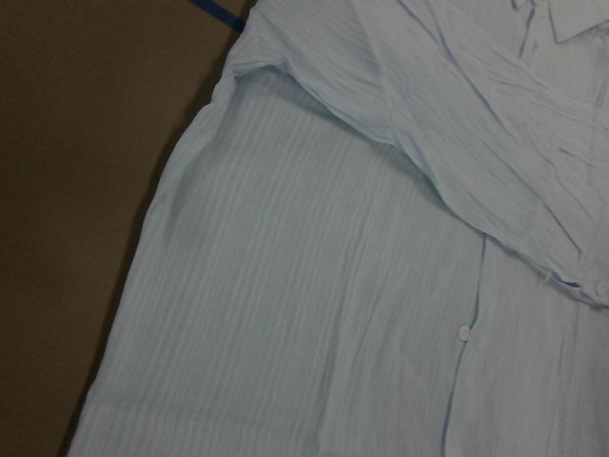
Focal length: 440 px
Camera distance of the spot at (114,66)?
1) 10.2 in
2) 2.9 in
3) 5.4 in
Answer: 1
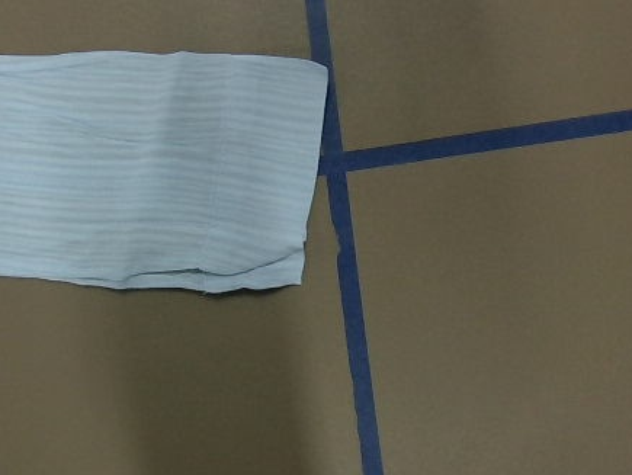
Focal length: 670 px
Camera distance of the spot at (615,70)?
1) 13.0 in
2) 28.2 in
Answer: 1
